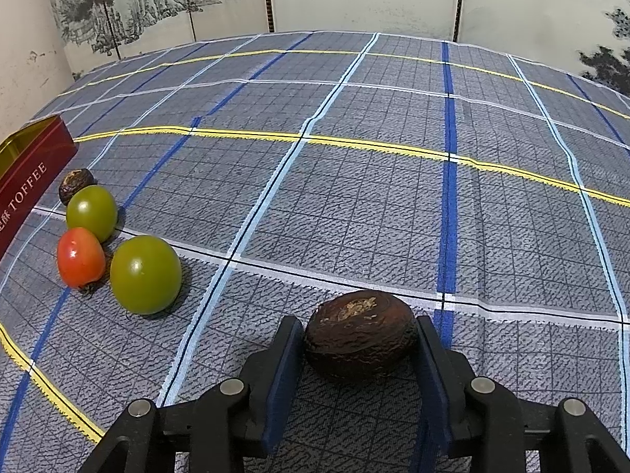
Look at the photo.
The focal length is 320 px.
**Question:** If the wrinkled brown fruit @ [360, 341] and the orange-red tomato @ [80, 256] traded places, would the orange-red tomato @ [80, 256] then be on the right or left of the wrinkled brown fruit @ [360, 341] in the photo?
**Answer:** right

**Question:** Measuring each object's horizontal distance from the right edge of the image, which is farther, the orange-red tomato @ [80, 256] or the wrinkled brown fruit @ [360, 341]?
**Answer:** the orange-red tomato

